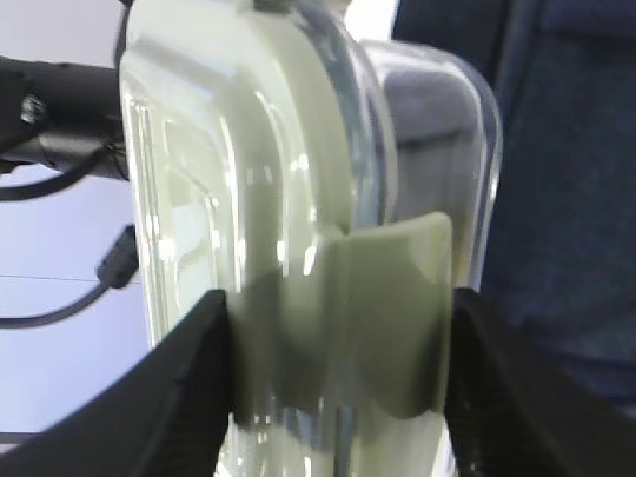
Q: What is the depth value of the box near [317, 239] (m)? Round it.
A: 0.09
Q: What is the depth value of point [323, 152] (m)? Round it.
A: 0.09
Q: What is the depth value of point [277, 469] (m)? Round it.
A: 0.11
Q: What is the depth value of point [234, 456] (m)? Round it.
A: 0.12
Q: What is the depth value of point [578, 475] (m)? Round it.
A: 0.06
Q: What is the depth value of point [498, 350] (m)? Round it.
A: 0.09
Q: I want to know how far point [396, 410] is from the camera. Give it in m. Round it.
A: 0.10
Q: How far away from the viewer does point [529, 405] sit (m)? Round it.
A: 0.08
